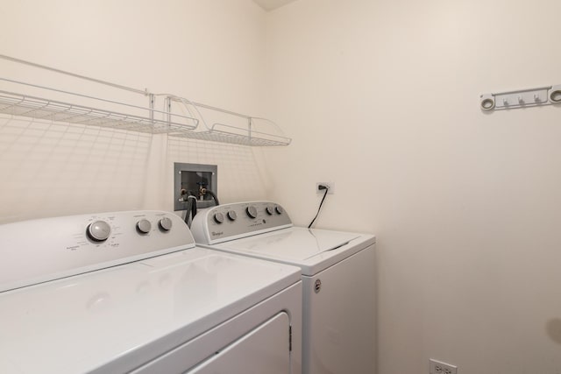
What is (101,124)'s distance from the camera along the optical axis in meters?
1.17

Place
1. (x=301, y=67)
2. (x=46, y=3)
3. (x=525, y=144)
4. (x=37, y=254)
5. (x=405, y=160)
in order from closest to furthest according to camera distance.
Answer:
(x=37, y=254) < (x=46, y=3) < (x=525, y=144) < (x=405, y=160) < (x=301, y=67)

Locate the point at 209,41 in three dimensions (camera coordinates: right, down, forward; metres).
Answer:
(-0.41, -0.83, 1.67)

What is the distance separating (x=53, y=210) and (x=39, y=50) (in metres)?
0.57

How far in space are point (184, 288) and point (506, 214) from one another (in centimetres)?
137

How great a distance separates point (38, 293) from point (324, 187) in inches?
55.1

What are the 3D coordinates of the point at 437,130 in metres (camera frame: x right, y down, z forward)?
(0.78, -0.28, 1.46)

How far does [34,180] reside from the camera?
3.34 feet

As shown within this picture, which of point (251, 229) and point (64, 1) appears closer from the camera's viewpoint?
point (64, 1)

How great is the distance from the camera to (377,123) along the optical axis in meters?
1.63

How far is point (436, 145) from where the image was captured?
4.79 ft

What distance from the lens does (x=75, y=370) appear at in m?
0.44

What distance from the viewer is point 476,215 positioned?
136 centimetres

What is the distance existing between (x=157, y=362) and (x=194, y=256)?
0.63 meters

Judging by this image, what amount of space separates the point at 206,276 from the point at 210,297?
18 centimetres

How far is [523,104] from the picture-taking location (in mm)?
1260

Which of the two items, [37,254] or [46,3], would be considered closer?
[37,254]

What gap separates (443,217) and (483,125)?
0.46 m

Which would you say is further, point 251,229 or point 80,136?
point 251,229

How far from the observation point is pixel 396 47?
1.57m

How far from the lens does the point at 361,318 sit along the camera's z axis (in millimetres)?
1373

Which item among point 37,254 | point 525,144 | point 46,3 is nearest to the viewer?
point 37,254

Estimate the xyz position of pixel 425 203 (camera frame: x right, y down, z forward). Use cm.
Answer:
(74, 8, 149)
